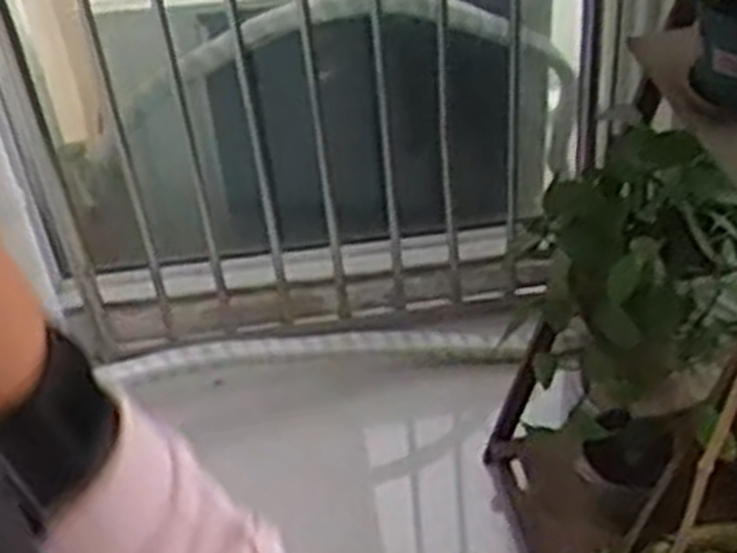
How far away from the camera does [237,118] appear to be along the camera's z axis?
195.7 centimetres

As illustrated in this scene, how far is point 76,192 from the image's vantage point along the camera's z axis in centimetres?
214.2

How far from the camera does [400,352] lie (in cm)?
212.5

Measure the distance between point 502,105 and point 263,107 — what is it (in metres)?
0.447

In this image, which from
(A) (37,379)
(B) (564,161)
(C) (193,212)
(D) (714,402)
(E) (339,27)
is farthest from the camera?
(B) (564,161)

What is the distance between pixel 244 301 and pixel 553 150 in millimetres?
835

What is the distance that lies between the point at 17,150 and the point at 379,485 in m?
1.412

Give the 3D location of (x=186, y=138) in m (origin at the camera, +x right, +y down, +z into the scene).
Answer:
(-0.318, -0.242, 1.970)

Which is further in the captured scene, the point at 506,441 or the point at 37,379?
the point at 506,441

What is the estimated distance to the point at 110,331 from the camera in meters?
2.189

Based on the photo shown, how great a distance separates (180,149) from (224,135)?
0.083 meters

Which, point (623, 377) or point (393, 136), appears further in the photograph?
point (393, 136)

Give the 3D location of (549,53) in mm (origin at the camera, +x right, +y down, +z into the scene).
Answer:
(346, -427, 2141)

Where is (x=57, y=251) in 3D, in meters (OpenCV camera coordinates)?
(-0.564, -0.047, 2.061)

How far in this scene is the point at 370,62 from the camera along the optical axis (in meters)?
1.924

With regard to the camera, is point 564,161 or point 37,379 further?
point 564,161

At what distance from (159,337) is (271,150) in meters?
0.465

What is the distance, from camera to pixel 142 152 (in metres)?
2.011

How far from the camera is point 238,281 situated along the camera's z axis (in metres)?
2.162

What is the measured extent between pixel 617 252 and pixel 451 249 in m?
0.808

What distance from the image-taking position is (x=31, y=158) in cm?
194.8

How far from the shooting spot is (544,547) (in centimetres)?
203.8

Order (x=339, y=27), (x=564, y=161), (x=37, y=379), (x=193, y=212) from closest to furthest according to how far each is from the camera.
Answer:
(x=37, y=379), (x=339, y=27), (x=193, y=212), (x=564, y=161)
